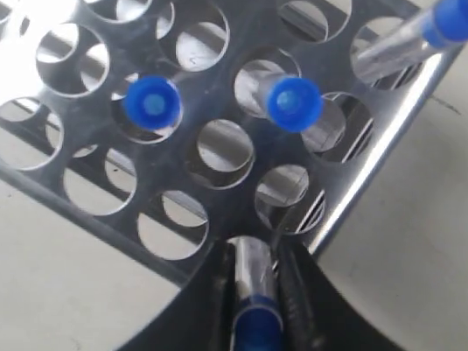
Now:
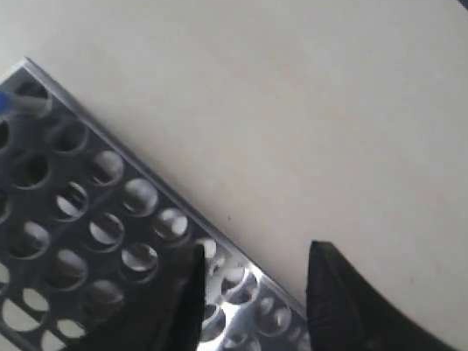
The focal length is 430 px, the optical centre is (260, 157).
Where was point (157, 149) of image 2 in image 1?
out of view
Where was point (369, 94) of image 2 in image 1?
out of view
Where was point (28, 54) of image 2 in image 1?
out of view
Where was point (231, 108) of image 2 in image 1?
out of view
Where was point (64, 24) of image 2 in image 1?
out of view
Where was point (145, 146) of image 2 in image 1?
out of view
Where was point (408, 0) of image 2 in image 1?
out of view
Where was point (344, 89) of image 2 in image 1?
out of view
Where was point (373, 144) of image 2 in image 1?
out of view
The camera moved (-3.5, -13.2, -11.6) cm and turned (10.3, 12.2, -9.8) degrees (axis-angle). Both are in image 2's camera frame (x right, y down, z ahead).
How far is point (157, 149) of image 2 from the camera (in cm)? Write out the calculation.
Same point in image 1: out of view, so can't triangulate
Estimated depth ≈ 32.5 cm
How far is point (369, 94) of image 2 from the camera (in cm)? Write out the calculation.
Same point in image 1: out of view, so can't triangulate
Estimated depth ≈ 37.1 cm
